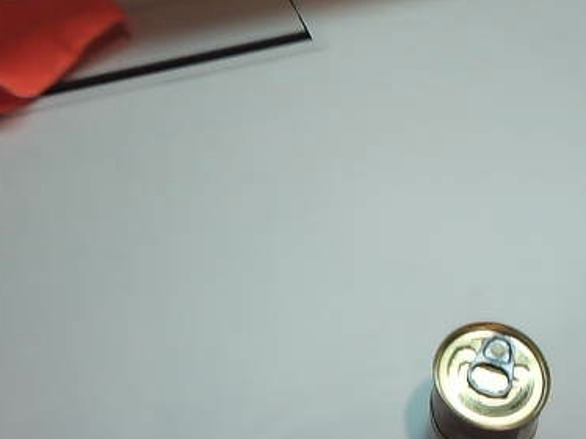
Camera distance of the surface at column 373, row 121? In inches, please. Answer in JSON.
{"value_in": 21.7}
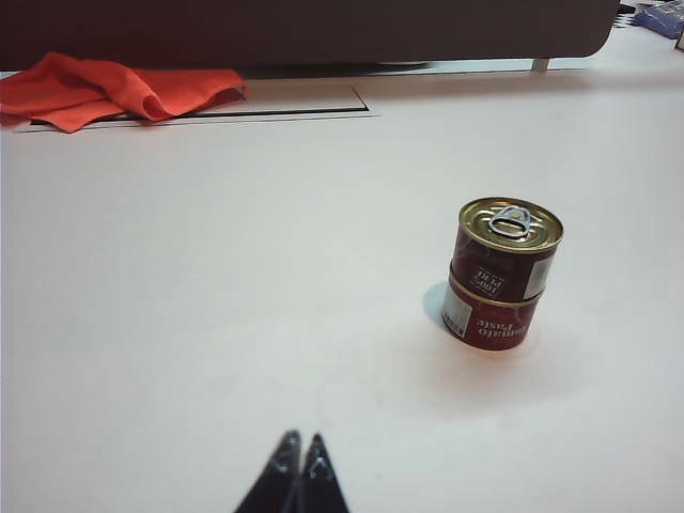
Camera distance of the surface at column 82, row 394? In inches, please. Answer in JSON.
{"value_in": 9.9}
